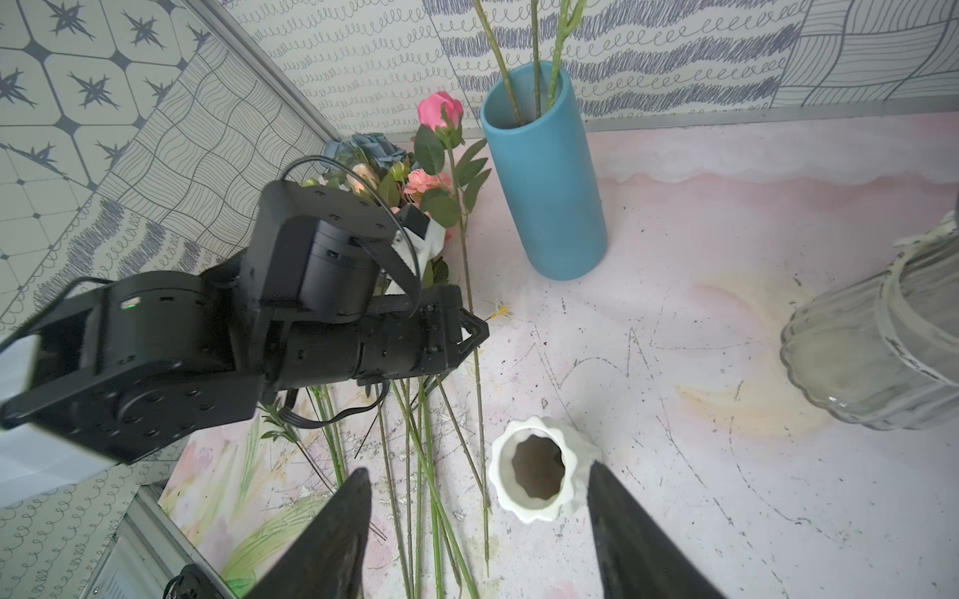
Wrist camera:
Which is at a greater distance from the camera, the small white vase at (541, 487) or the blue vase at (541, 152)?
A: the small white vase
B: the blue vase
B
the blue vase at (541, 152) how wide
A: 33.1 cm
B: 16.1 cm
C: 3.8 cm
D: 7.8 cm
D
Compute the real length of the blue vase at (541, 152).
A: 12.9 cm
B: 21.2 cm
B
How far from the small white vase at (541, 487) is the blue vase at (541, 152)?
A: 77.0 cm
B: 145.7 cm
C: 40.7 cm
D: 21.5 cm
D
